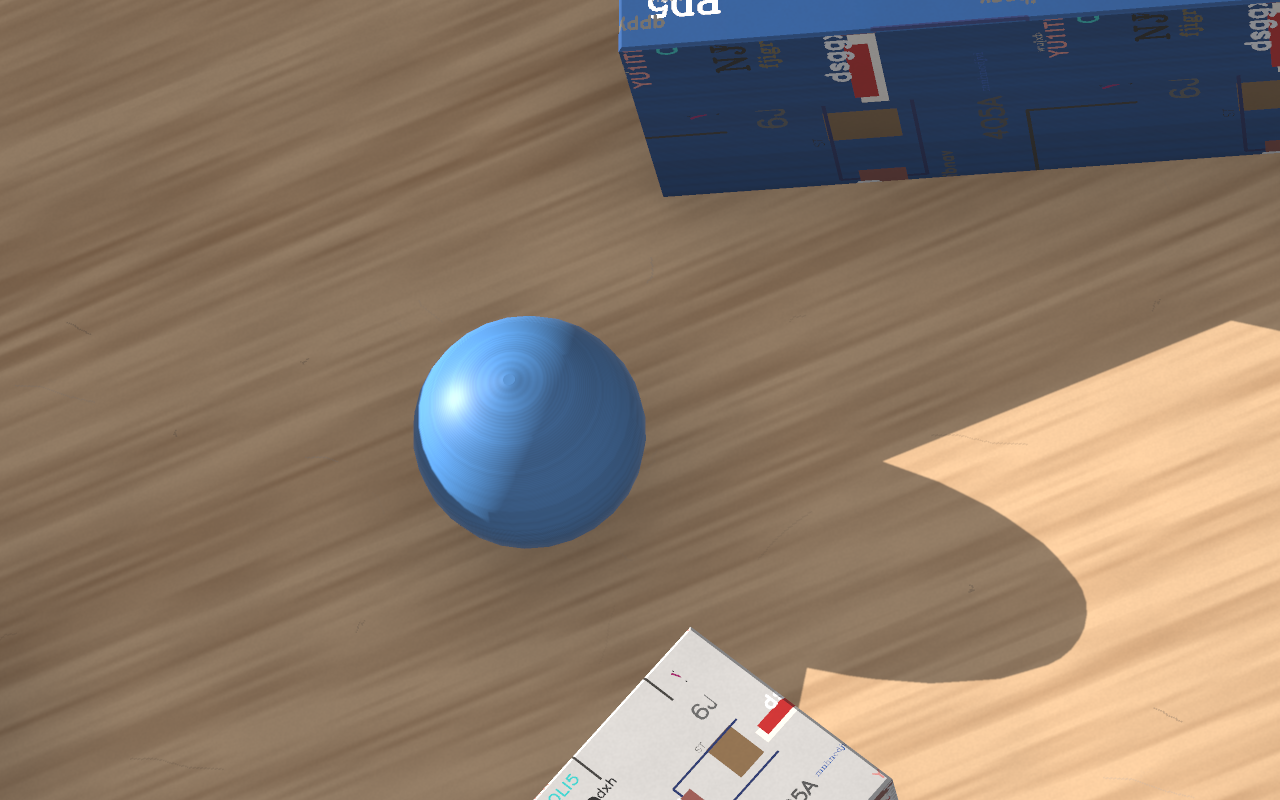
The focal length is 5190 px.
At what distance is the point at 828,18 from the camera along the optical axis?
1251 millimetres

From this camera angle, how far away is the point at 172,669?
128.3 centimetres

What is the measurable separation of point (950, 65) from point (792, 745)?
7.46 inches

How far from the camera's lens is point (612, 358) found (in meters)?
1.257

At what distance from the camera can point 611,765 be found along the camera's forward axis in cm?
117.1

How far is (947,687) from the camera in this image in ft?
4.097

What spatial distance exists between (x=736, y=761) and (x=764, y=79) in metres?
0.189

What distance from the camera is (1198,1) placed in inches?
48.70

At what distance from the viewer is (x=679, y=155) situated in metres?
1.301

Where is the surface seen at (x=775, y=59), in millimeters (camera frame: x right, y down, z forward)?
(33, -83, 1259)

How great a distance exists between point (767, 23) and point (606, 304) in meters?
0.096

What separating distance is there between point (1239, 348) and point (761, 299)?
0.121 metres

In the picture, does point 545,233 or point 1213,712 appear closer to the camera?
point 1213,712

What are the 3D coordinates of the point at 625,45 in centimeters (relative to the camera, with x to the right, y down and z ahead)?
(-0.4, -8.6, 125.6)

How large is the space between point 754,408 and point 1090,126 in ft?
0.357

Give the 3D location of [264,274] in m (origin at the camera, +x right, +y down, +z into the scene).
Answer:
(-0.096, -0.032, 1.329)

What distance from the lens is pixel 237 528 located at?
129.8 centimetres

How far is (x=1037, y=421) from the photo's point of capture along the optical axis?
4.190 feet

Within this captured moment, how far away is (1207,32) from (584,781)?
0.242 metres
